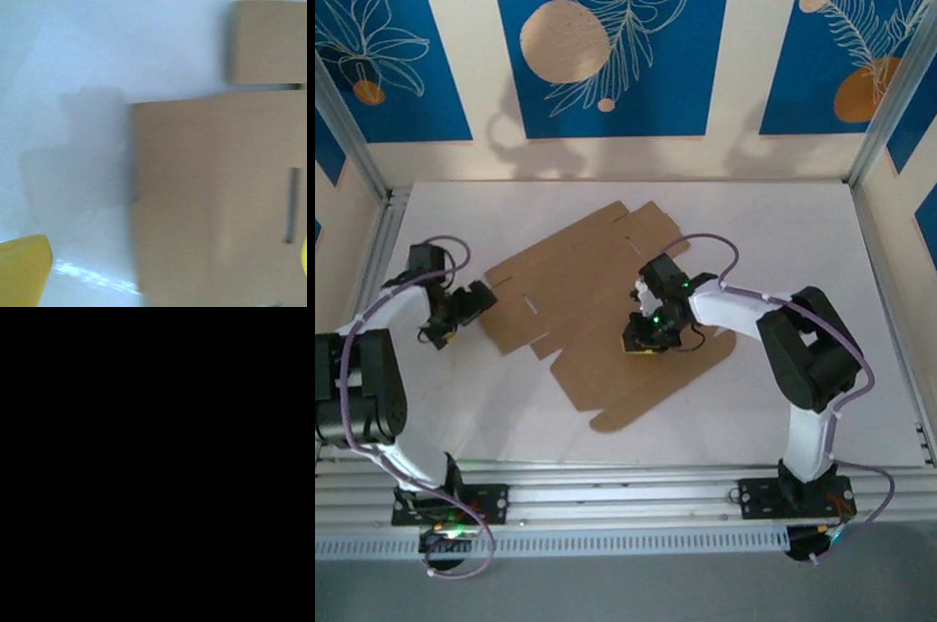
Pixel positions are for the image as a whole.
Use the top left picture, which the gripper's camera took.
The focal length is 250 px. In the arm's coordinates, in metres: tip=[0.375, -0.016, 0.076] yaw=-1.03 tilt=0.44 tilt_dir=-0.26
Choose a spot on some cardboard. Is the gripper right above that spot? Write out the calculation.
Cardboard: pixel (222, 192)
Going straight down, the gripper lands at: (143, 199)
Error right in the image: about 0.051 m
Error up in the image: about -0.002 m
Image right, in the arm's axes = (cos(yaw), sin(yaw)) = (cos(-1.03), sin(-1.03)) = (0.515, -0.857)
Image up, in the arm's axes = (-sin(yaw), cos(yaw)) = (0.857, 0.515)
Move = error right * image right + error up * image up = 0.051 * (0.515, -0.857) + (-0.002) * (0.857, 0.515) = (0.025, -0.045) m
Goal = tip + move = (0.375, -0.016) + (0.025, -0.045) = (0.400, -0.061) m
Length of the move = sqrt(0.025^2 + (-0.045)^2) = 0.051 m
Lined up (within 0.02 m)? 0.051 >= 0.02, so no
